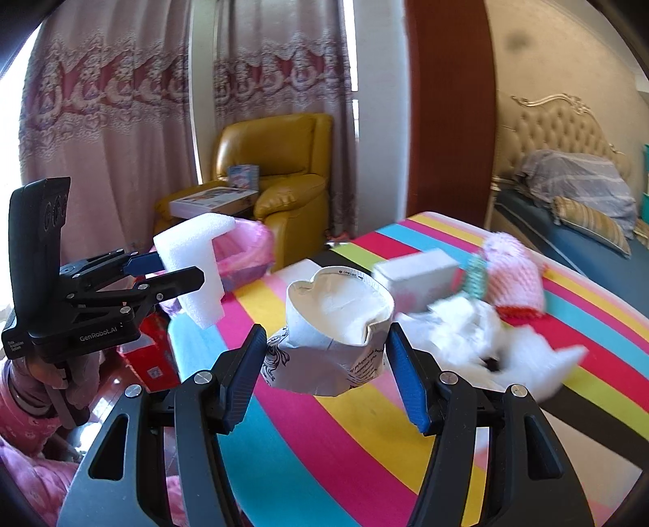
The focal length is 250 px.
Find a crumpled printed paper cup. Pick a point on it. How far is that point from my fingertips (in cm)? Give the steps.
Where the fingertips would meet: at (328, 337), depth ≈ 12.9 cm
Crumpled printed paper cup: at (337, 341), depth ≈ 10.2 cm
Ahead = object depth − fingertip depth = 10.2 − 12.9 = -2.7 cm
Right of the fingertips ≈ 0.3 cm
Down from the fingertips ≈ -0.6 cm
Distance = √(ahead² + right² + down²) = √((-2.7)² + 0.3² + (-0.6)²) = 2.8 cm
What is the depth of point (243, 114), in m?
1.635
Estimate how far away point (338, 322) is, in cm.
11.1
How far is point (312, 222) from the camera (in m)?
1.273
